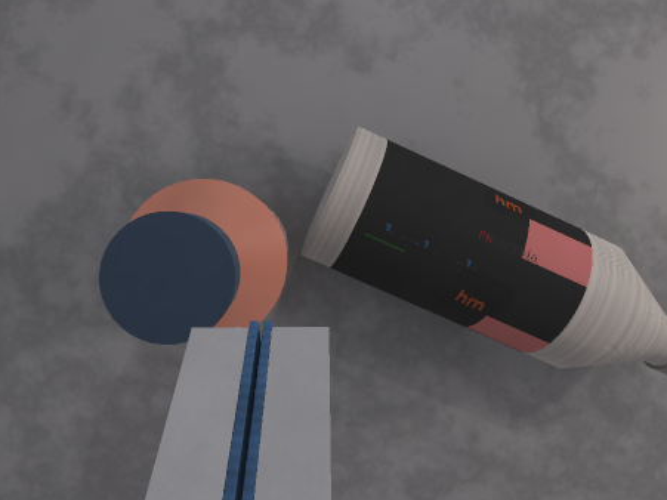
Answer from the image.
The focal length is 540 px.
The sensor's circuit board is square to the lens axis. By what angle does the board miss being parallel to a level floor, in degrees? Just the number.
6
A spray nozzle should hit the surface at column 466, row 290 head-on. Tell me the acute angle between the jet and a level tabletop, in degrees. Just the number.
58
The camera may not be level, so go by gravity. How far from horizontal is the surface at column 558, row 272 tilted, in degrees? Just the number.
10
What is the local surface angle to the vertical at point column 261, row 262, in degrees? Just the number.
22
